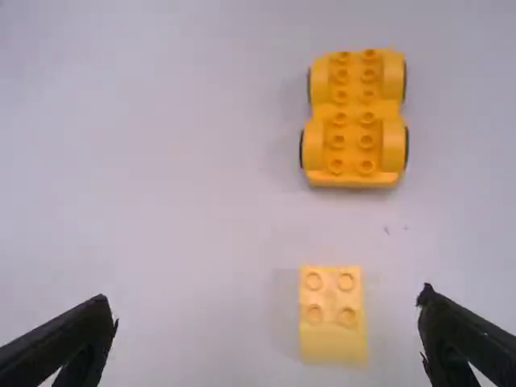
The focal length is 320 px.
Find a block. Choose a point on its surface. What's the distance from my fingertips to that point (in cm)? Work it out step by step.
Where the fingertips would meet: at (266, 310), depth ≈ 9.5 cm
Block: at (332, 315), depth ≈ 15.7 cm
Ahead = object depth − fingertip depth = 15.7 − 9.5 = 6.2 cm
Right of the fingertips ≈ 3.3 cm
Down from the fingertips ≈ 2.5 cm
Distance = √(ahead² + right² + down²) = √(6.2² + 3.3² + 2.5²) = 7.5 cm
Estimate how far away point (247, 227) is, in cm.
20.5
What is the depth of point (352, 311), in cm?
15.6
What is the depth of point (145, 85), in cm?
27.7
